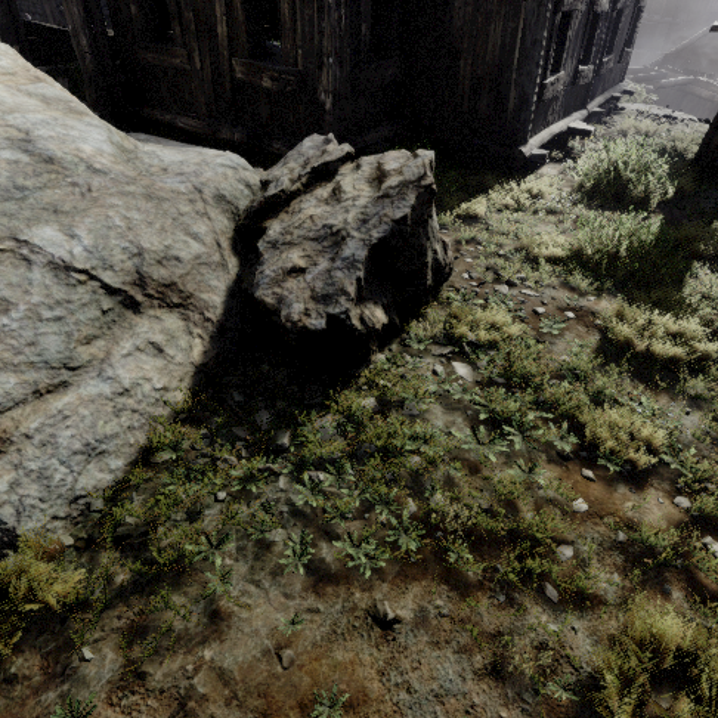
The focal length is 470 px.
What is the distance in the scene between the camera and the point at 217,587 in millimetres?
2707

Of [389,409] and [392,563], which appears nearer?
[392,563]

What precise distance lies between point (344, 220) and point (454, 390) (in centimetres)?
177

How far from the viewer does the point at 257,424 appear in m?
3.73

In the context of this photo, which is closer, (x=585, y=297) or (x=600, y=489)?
(x=600, y=489)

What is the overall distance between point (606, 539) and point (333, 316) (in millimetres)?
2535

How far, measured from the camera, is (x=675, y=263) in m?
5.88

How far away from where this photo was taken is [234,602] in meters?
2.63

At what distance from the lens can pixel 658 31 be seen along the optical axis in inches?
1819

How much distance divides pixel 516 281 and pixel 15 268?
4.70 meters

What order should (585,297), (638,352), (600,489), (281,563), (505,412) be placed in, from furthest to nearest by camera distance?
(585,297)
(638,352)
(505,412)
(600,489)
(281,563)

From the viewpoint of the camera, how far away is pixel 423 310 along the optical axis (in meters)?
5.01

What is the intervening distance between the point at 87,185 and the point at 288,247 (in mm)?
1595

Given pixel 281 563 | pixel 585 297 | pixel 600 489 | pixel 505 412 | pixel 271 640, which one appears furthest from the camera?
pixel 585 297

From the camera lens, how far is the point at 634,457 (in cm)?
340

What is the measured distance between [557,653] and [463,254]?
4853 millimetres

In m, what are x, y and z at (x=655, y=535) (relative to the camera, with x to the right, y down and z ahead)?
(1.91, 1.14, 2.80)

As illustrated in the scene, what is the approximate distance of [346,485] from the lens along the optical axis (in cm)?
331

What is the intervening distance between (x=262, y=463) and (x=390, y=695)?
172cm

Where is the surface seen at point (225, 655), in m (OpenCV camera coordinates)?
(-0.69, 1.56, 2.45)

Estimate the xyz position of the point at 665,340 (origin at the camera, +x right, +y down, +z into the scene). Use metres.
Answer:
(3.02, -0.18, 4.40)

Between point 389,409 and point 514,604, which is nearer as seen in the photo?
point 514,604

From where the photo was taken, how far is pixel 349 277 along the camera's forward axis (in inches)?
153
